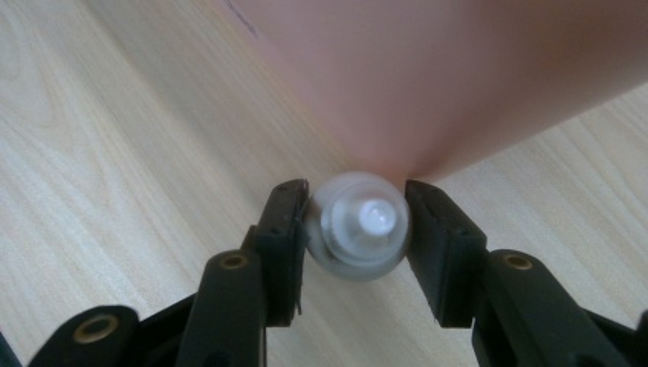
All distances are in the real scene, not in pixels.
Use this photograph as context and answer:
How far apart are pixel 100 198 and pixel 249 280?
11.6 cm

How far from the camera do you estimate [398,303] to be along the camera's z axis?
0.14 meters

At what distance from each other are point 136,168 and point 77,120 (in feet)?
0.12

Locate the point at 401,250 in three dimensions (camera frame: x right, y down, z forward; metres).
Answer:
(0.020, 0.017, 0.086)

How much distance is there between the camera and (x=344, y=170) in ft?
0.47

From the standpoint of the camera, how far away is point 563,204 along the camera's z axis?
143mm

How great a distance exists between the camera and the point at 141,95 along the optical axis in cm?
15.0

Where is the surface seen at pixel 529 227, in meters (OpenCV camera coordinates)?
(0.088, 0.019, 0.142)

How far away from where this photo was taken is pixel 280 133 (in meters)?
0.15

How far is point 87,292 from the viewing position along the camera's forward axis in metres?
0.14

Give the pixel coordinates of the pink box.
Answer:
(459, 75)

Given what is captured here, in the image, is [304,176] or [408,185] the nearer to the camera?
[408,185]

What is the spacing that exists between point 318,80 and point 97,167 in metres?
0.10

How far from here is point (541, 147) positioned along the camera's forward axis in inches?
5.77

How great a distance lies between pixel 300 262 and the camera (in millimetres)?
81

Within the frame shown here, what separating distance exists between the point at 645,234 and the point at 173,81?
21.7cm

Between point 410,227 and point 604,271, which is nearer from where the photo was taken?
point 410,227
